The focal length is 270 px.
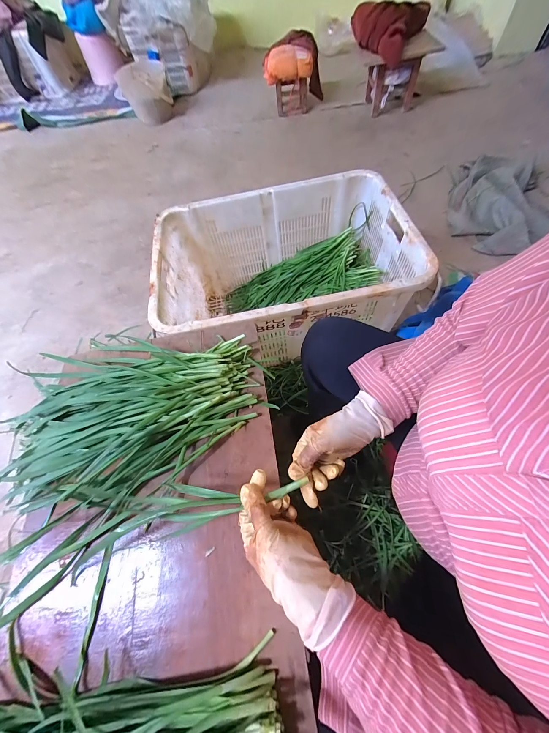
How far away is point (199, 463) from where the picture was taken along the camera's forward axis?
1.495ft

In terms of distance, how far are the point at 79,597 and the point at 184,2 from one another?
2553 mm

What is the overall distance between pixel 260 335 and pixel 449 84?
1.961 m

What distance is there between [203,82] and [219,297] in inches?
82.14

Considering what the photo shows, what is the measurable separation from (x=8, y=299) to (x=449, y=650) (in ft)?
6.254

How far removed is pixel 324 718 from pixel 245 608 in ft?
0.487

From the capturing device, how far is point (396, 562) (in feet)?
1.929

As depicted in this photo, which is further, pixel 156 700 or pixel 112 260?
pixel 112 260

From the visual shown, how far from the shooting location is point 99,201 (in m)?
1.476

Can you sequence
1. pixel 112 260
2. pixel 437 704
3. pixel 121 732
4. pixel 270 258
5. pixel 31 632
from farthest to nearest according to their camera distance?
1. pixel 112 260
2. pixel 270 258
3. pixel 31 632
4. pixel 121 732
5. pixel 437 704

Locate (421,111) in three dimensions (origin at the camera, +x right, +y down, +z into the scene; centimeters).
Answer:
(82.8, -143.4, 149.9)

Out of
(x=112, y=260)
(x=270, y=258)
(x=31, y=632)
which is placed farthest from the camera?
(x=112, y=260)

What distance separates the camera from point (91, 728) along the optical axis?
11.82 inches

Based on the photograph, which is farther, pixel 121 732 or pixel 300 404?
pixel 300 404

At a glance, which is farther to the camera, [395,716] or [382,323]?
[382,323]

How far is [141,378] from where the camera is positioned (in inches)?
18.22

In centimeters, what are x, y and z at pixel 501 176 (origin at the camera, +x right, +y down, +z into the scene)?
(98.3, -82.4, 115.4)

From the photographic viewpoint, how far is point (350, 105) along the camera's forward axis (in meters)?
1.523

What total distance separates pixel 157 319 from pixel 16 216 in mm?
1624

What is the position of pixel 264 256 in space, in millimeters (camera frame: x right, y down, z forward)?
(-35, -410, 993)

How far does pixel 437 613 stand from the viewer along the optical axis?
56.4 cm

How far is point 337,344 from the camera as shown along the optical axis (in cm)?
48.1

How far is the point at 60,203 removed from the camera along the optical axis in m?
1.470
